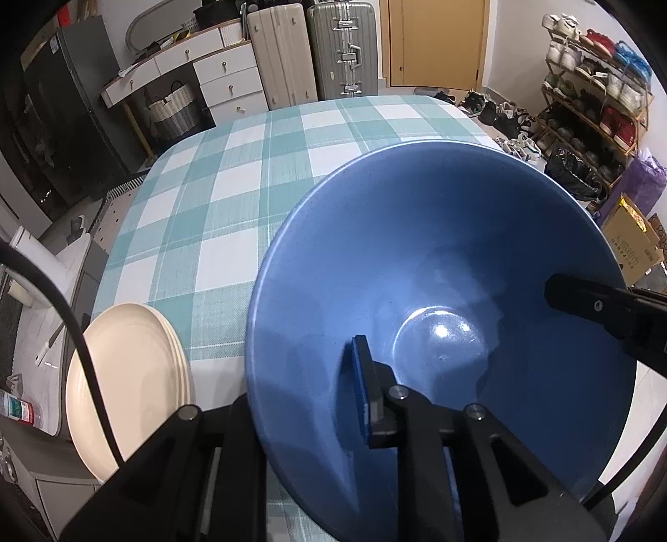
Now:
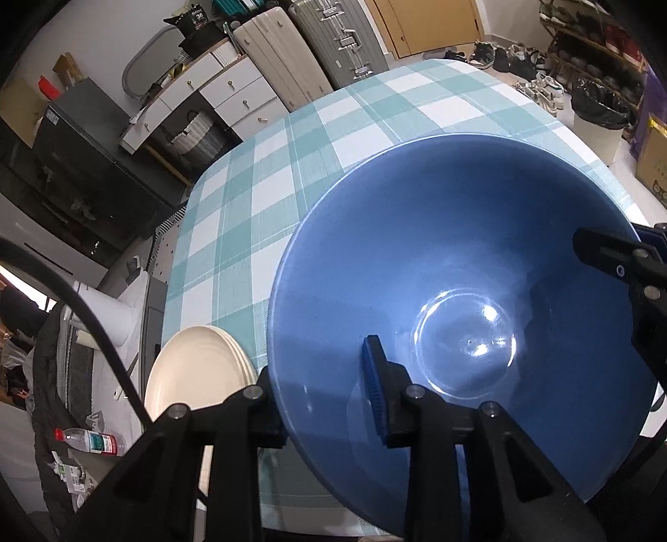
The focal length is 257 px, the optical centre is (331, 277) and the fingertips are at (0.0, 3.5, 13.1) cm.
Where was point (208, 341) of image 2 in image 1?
[142, 321]
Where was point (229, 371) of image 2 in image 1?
[161, 359]
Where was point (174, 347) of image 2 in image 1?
[105, 322]
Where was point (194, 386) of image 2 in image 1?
[120, 368]
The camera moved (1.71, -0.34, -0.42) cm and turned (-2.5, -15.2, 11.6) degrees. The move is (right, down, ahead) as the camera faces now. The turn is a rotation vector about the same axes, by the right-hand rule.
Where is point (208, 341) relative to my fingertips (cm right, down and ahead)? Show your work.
Same point in image 1: (142, 321)
Lens distortion: too large to triangulate
Estimated depth ≈ 25.9 cm
Right of the camera ≈ -13.9 cm
Down from the camera ≈ 7.2 cm
From the fingertips = (right, down, depth) - fingertips = (-13.9, 7.2, 25.9) - (0.0, 3.5, 13.1) = (-13.9, 3.7, 12.8) cm
Would the fingertips close on that exact spot? no
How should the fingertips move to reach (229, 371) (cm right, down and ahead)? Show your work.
Same point in image 1: (161, 359)
Lens distortion: too large to triangulate
Estimated depth ≈ 24.0 cm
Right of the camera ≈ -10.6 cm
Down from the camera ≈ 9.8 cm
From the fingertips = (right, down, depth) - fingertips = (-10.6, 9.8, 24.0) - (0.0, 3.5, 13.1) = (-10.6, 6.3, 10.9) cm
Would the fingertips close on that exact spot? no
